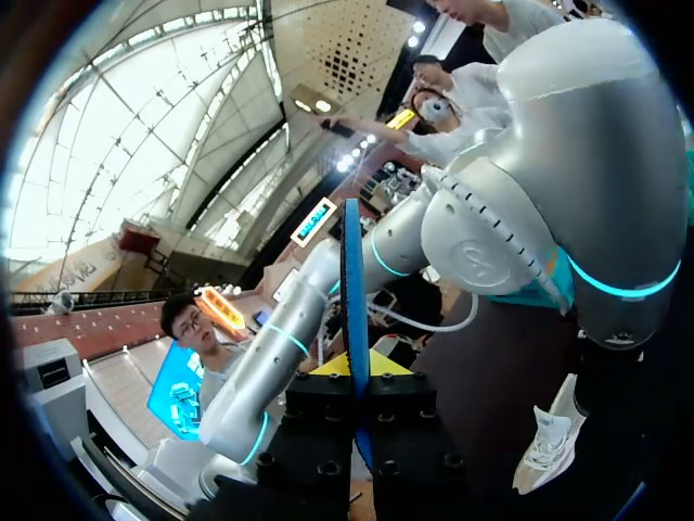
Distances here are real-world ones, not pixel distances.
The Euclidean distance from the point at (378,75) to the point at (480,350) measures 7.38 m.
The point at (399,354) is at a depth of 1.48 m.
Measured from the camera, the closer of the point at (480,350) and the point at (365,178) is the point at (480,350).
